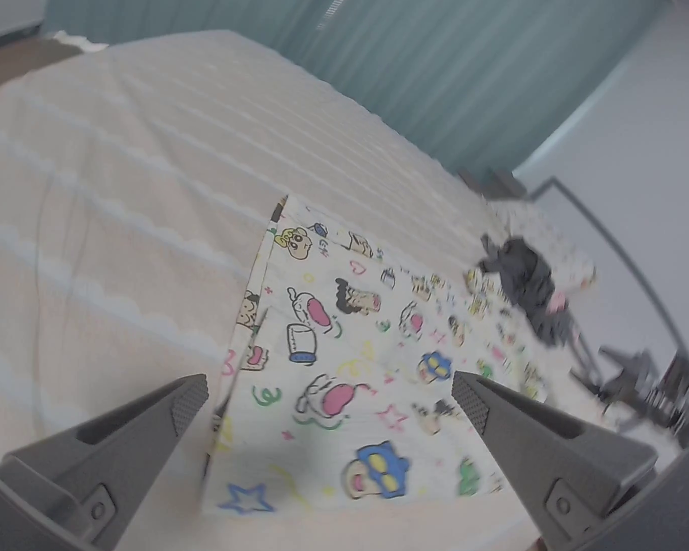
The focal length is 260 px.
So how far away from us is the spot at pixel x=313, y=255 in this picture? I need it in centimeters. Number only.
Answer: 28.0
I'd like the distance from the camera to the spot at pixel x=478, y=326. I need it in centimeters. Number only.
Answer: 42.0
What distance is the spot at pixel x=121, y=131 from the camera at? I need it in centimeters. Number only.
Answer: 20.6
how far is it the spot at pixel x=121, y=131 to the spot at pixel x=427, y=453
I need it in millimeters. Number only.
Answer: 452
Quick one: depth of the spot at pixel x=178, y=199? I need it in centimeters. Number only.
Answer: 21.5
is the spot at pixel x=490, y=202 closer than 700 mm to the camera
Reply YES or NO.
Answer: NO
